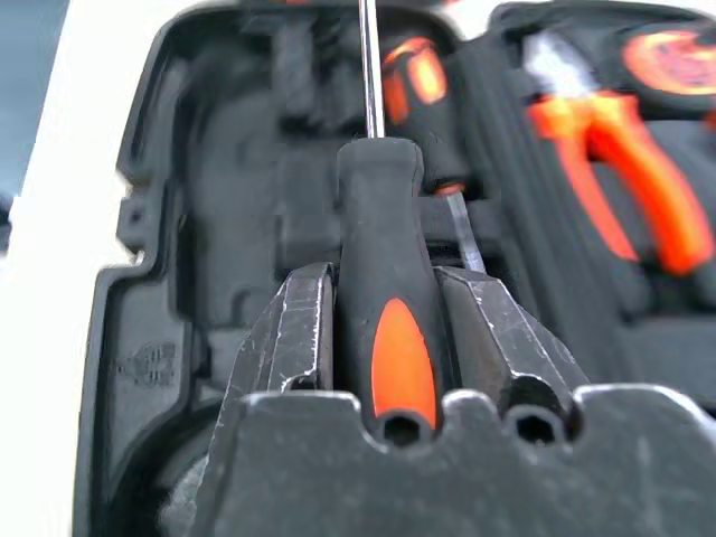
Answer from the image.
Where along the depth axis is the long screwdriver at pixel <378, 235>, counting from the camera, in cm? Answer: 9.3 cm.
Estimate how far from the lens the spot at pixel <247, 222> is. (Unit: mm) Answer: 169 mm.
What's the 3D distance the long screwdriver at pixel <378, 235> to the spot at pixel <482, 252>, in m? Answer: 0.073 m.
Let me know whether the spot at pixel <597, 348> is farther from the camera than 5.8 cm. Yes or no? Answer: Yes.
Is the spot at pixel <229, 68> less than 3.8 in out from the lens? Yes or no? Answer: No.
